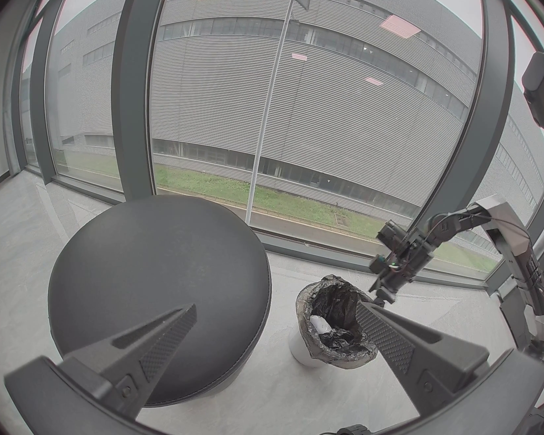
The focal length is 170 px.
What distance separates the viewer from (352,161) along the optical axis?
640 millimetres

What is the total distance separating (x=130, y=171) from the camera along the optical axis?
24.76 inches

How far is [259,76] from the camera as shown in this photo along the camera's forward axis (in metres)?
0.51

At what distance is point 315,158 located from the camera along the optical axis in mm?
658

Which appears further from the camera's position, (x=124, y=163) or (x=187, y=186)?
(x=187, y=186)

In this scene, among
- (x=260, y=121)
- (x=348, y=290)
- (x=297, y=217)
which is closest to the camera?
(x=348, y=290)

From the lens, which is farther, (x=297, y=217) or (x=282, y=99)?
(x=297, y=217)

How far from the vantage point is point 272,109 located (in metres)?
0.57

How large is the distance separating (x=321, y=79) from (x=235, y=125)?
367mm

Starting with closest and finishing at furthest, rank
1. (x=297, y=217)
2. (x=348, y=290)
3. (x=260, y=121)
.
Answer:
1. (x=348, y=290)
2. (x=260, y=121)
3. (x=297, y=217)

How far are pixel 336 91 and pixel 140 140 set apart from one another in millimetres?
835

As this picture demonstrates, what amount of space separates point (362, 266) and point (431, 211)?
18.56 inches

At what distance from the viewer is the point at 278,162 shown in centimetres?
68.7

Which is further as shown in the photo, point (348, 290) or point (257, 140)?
point (257, 140)

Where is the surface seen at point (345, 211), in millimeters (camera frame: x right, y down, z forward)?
(350, -28, 773)

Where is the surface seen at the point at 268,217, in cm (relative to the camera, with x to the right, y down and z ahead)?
(-1.6, 0.2, 83.9)

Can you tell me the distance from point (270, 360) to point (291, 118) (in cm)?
84.4

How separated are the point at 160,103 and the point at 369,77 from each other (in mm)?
834

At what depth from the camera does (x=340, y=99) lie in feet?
1.70

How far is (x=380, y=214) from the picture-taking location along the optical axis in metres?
0.75

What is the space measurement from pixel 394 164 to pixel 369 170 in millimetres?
115

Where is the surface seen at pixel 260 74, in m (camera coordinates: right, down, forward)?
(-0.041, -0.511, 0.501)

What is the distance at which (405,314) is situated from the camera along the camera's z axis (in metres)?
0.64
